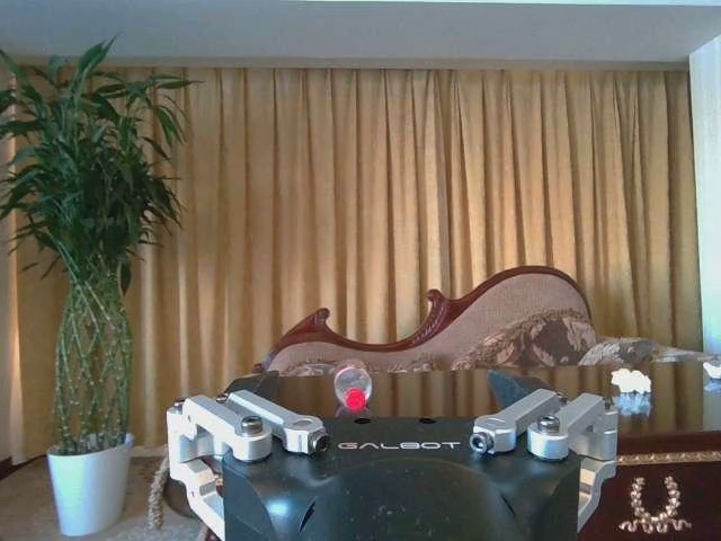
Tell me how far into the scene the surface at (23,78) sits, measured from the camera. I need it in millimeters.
roughly 1853 millimeters
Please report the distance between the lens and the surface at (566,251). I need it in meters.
roughly 2.821 meters
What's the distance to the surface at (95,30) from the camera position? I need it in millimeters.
roughly 2169 millimeters
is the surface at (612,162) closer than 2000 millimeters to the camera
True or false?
false
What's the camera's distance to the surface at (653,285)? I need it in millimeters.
roughly 2885 millimeters
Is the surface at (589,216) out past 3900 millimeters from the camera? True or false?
false
